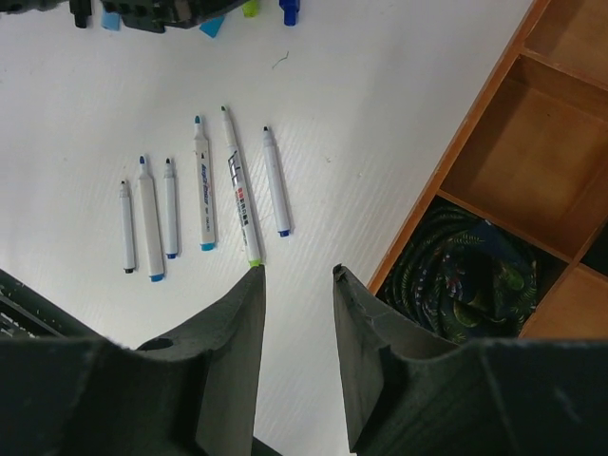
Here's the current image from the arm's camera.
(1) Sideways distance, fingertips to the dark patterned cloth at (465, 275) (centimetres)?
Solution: Roughly 8.9 centimetres right for the dark patterned cloth at (465, 275).
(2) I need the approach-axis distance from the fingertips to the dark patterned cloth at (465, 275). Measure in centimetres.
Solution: Estimated 2.4 centimetres.
